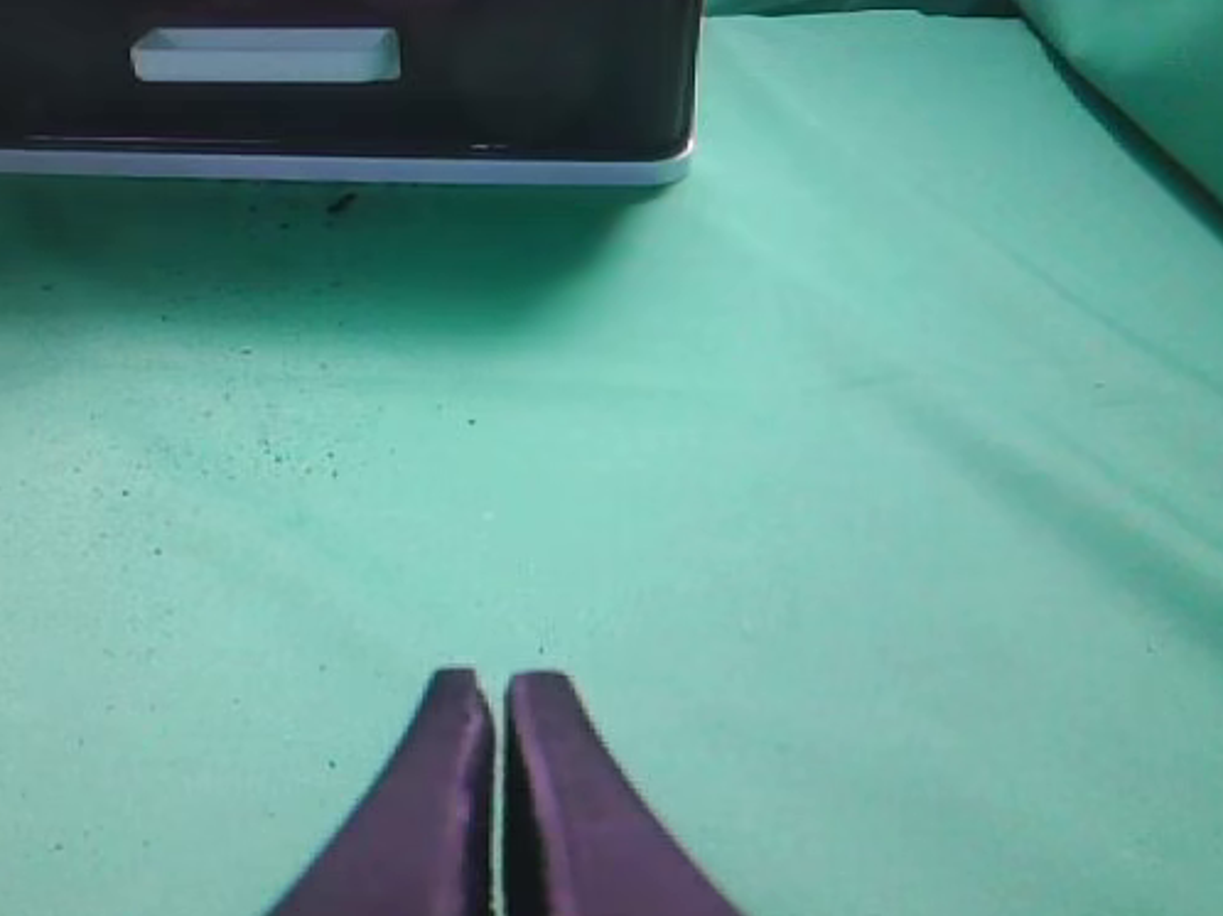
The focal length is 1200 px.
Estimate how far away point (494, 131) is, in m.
0.48
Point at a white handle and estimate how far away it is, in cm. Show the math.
Pixel: (178, 52)
Endpoints: (133, 55), (399, 55)
Size in the image = 399 - 133 = 266 px
True size ≈ 9.9 cm
Distance = focal length × true size / size in the image = 1200 × 9.9 / 266 = 44.7 cm
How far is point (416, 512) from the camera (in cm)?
32.9
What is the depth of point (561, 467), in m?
0.34
